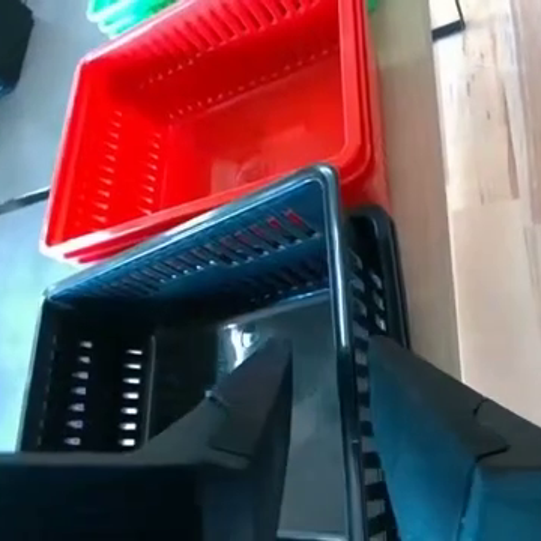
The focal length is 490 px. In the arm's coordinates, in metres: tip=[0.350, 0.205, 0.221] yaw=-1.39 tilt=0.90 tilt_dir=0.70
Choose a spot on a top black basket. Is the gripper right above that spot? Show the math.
Top black basket: pixel (185, 361)
Where the gripper would land: (357, 367)
Error right in the image ≈ -0.118 m
Error up in the image ≈ 0.028 m
Image right, in the arm's axes = (cos(yaw), sin(yaw)) = (cos(-1.39), sin(-1.39)) = (0.180, -0.984)
Image up, in the arm's axes = (-sin(yaw), cos(yaw)) = (0.984, 0.180)
Move = error right × image right + error up × image up = -0.118 × (0.180, -0.984) + 0.028 × (0.984, 0.180) = (0.006, 0.121) m
Target = tip + move = (0.350, 0.205) + (0.006, 0.121) = (0.356, 0.326) m
Length of the move = √(0.006² + 0.121²) = 0.121 m
Lined up (within 0.02 m)? 0.121 ≥ 0.02, so no
